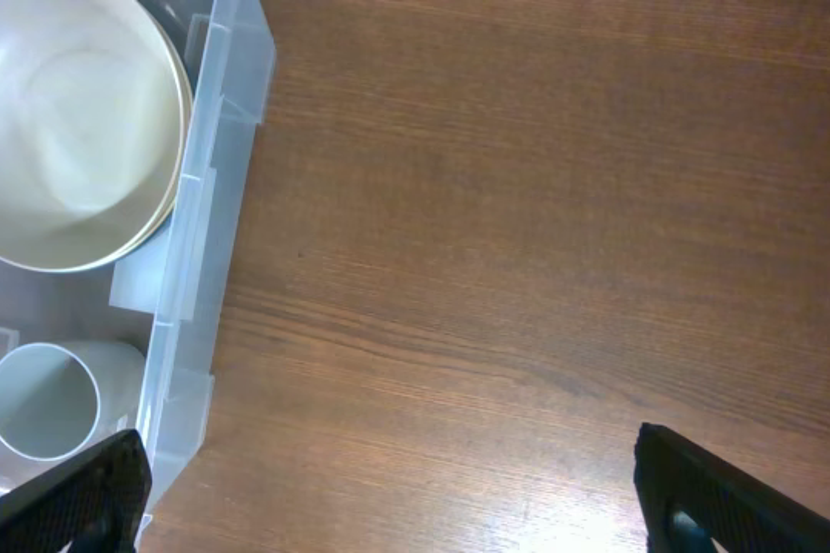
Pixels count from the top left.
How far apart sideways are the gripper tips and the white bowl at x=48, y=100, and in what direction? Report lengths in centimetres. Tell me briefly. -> Roughly 25.7 cm left for the white bowl at x=48, y=100.
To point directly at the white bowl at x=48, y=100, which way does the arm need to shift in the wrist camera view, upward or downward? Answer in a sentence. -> Move the hand up.
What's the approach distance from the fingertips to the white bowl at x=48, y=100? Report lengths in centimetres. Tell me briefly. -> Roughly 32.7 cm ahead of the tips.
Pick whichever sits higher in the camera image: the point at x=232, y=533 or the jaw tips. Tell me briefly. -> The jaw tips are higher in the camera image.
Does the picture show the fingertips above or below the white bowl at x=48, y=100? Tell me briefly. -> The fingertips appear below the white bowl at x=48, y=100 in the picture.
